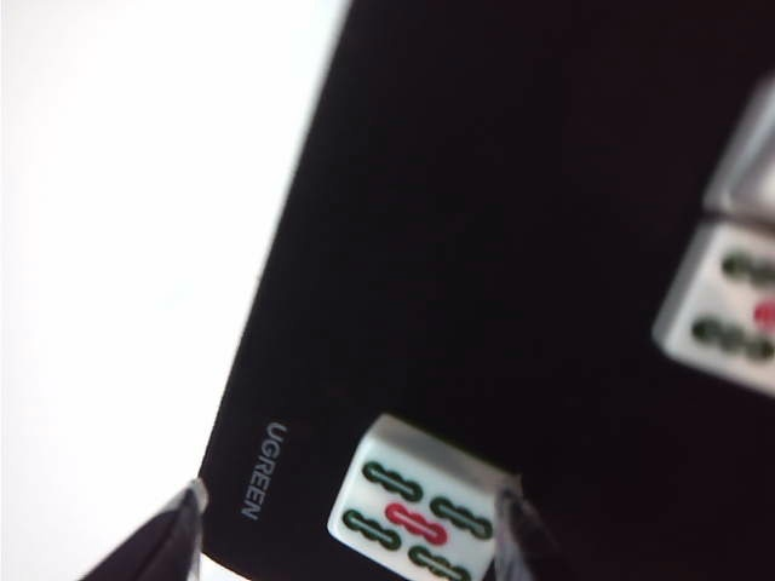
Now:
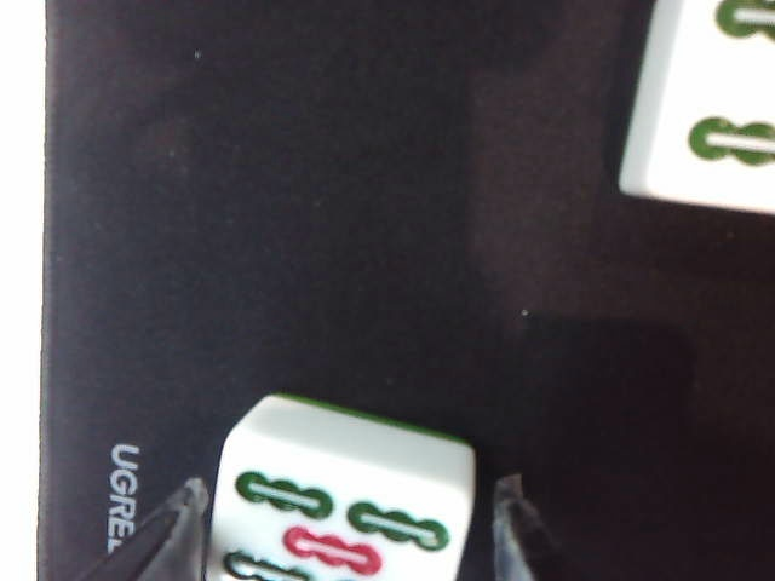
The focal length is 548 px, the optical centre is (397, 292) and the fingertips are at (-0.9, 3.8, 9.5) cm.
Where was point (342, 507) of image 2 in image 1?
[428, 498]
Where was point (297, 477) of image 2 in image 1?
[402, 472]
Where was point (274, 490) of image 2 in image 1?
[386, 477]
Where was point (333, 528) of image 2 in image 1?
[419, 510]
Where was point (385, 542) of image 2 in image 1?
[451, 526]
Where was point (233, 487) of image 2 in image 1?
[360, 469]
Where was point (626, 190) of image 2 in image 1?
[652, 338]
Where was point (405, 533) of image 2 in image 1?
[465, 523]
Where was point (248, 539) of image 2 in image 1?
[363, 504]
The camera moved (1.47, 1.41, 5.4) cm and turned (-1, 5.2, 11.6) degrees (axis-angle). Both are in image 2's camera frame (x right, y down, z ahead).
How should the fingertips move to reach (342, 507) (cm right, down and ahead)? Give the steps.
In image 1: (428, 498)
Lens distortion: small
With the camera's turn undone = (428, 498) rotated by (1, -5.2, -11.6) degrees = (418, 481)
Disparity in x = 418 - 342 = 76 px
Pixels from centre = 418 - 397 = 21 px
Depth = (focal length · move right - pixels from centre · move ahead) / disparity = (548 · 1.47 - 21 · 5.4) / 76 = (805.56 - 113.4) / 76 = 692.16 / 76 = 9.1 cm
Right of the camera = (x - centre x) · depth / focal length = (342 - 397) · 9.1 / 548 = -0.9 cm
Down from the camera = (y - centre y) · depth / focal length = (507 - 292) · 9.1 / 548 = 3.6 cm
From the fingertips = (right, down, depth) - fingertips = (-0.9, 3.6, 9.1) - (-0.9, 3.8, 9.5) = (0.0, -0.2, -0.4) cm
Between the fingers? yes
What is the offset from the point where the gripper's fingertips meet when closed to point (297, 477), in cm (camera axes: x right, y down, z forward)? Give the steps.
In image 1: (402, 472)
Lens distortion: small
With the camera's turn undone = (402, 472) rotated by (1, -5.2, -11.6) degrees = (388, 462)
Disparity in x = 388 - 297 = 91 px
Pixels from centre = 388 - 397 = -9 px
Depth = (focal length · move right - pixels from centre · move ahead) / disparity = (548 · 1.47 - (-9) · 5.4) / 91 = (805.56 - (-48.6)) / 91 = 854.16 / 91 = 9.4 cm
Right of the camera = (x - centre x) · depth / focal length = (297 - 397) · 9.4 / 548 = -1.7 cm
Down from the camera = (y - centre y) · depth / focal length = (477 - 292) · 9.4 / 548 = 3.2 cm
From the fingertips = (right, down, depth) - fingertips = (-1.7, 3.2, 9.4) - (-0.9, 3.8, 9.5) = (-0.8, -0.6, -0.1) cm
Between the fingers? yes
